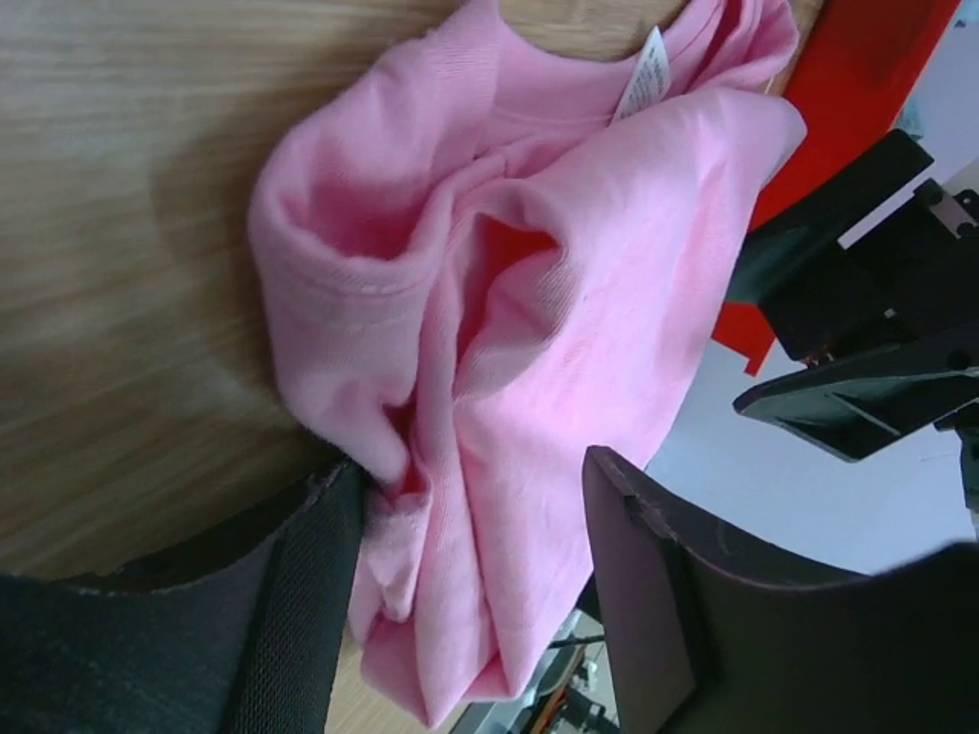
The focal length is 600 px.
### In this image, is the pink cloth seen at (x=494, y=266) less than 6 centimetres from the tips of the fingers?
Yes.

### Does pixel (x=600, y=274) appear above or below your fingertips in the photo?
Above.

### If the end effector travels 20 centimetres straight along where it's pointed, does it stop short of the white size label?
No.

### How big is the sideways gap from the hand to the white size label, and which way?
Right: 5.5 centimetres.

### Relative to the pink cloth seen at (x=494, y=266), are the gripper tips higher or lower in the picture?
Lower.

